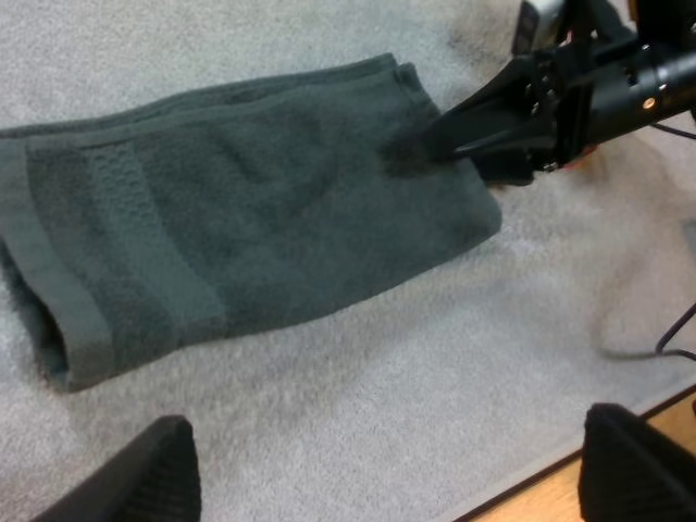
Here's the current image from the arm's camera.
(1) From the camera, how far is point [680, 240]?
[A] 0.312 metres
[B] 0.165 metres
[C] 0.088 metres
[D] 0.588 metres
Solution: D
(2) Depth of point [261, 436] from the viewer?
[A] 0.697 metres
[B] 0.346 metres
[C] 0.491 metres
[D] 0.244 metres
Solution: B
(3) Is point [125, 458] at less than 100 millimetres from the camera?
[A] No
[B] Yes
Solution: B
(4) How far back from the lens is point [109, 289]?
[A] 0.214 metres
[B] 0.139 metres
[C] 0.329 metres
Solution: C
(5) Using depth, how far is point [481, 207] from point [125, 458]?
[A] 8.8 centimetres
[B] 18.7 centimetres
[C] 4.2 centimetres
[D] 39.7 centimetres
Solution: D
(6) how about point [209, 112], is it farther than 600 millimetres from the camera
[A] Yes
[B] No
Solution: B
